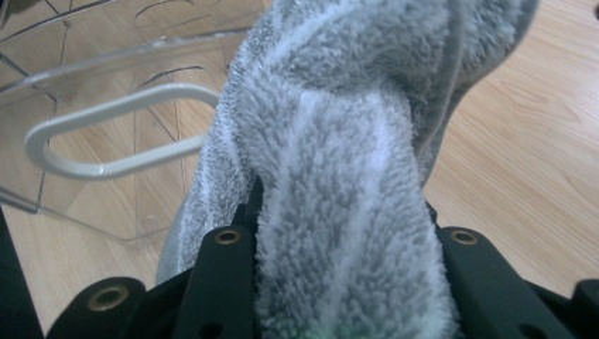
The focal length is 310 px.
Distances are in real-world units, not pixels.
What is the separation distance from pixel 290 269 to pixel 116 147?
26.9cm

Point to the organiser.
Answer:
(106, 127)

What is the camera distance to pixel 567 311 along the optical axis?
0.06 m

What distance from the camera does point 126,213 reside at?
24.3 cm

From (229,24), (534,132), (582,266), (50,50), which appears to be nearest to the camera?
(582,266)

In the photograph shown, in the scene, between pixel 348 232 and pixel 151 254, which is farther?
pixel 151 254

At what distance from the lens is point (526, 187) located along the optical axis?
21.0 cm

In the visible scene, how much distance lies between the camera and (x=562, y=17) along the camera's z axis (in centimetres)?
28.0

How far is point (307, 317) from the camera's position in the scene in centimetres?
6.3

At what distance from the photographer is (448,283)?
6.4 cm

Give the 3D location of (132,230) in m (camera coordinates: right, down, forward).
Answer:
(-0.128, 0.048, 0.235)

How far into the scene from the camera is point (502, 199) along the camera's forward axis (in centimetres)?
20.8

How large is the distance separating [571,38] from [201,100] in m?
0.33

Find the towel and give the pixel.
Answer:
(339, 175)

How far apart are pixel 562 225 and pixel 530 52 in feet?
0.52

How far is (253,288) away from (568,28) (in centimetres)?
35.9

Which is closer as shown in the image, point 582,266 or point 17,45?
point 582,266

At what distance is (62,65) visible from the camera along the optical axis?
349 millimetres

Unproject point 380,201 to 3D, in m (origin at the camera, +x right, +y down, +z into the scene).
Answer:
(0.018, 0.007, 0.067)
